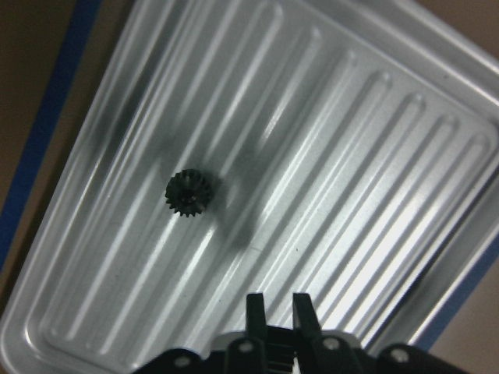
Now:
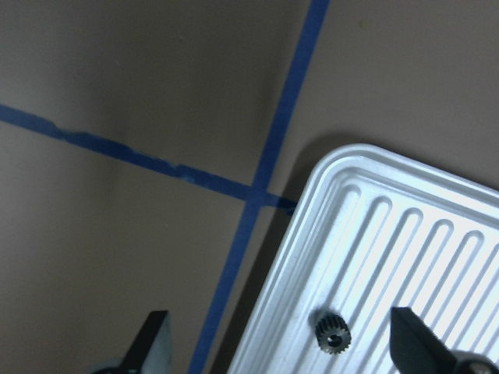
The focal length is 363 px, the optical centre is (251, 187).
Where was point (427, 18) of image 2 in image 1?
out of view
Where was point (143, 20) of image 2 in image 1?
out of view
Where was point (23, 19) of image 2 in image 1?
out of view
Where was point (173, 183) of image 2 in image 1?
out of view
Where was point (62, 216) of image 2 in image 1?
out of view
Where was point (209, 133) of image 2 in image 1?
out of view
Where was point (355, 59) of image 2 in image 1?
out of view
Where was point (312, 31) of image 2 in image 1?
out of view
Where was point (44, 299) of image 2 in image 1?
out of view
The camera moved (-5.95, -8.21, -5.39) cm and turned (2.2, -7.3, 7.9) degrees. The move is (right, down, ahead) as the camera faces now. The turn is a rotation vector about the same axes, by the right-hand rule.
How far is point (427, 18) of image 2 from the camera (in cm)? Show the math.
Same point in image 1: out of view, so can't triangulate
Depth by eye ~ 19.5 cm
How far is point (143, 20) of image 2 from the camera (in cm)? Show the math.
Same point in image 1: out of view, so can't triangulate
Depth by eye ~ 20.4 cm
